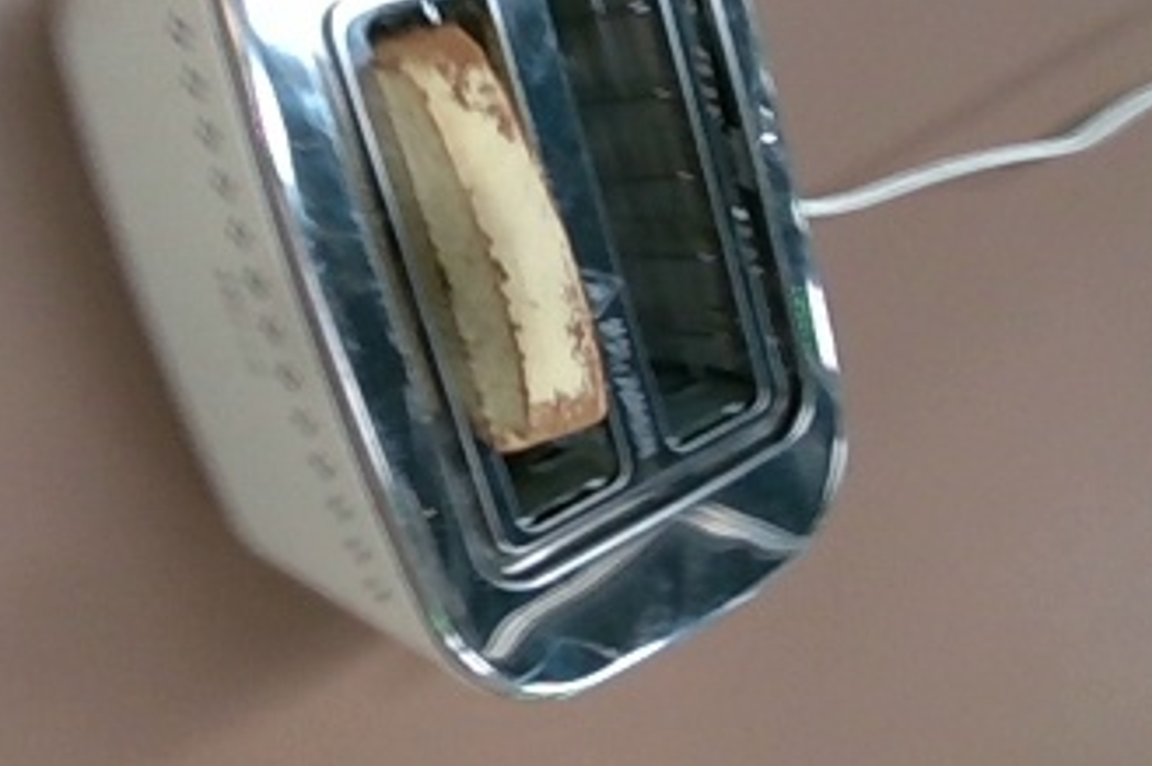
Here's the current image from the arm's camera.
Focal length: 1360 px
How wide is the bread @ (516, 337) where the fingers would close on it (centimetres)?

Around 3.2 centimetres across.

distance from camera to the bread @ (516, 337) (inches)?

Depth: 13.2 inches.

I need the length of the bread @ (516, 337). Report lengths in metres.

Estimated 0.108 metres.

